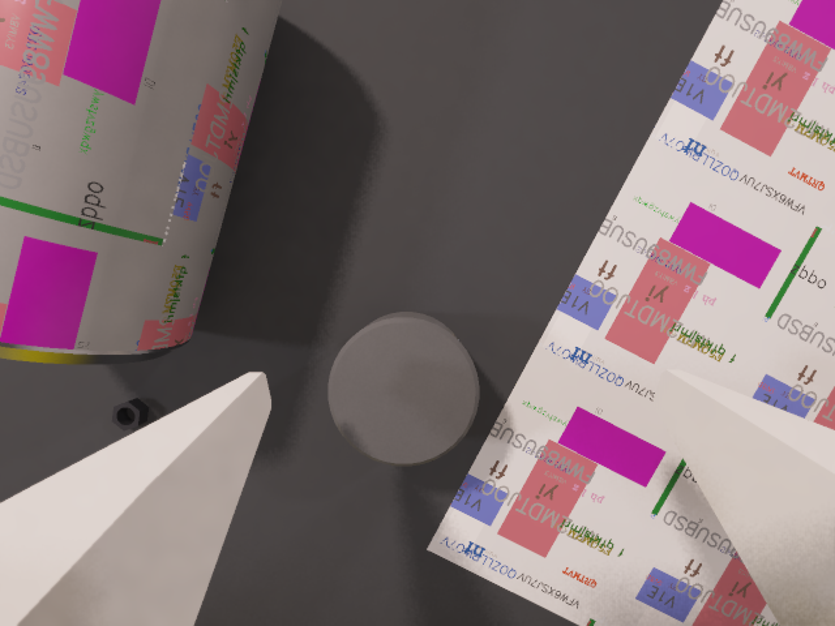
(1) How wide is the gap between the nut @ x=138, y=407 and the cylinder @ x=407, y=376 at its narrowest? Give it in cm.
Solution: roughly 7.4 centimetres
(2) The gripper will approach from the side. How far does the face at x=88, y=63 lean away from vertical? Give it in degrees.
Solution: roughly 56°
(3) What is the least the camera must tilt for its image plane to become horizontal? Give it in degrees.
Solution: roughly 4°
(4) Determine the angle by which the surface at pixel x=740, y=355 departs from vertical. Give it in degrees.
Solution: roughly 90°
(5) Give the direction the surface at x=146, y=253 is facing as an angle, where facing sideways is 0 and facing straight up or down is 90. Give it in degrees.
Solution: roughly 26°
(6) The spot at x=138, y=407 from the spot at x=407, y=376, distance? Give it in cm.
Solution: roughly 10.3 centimetres
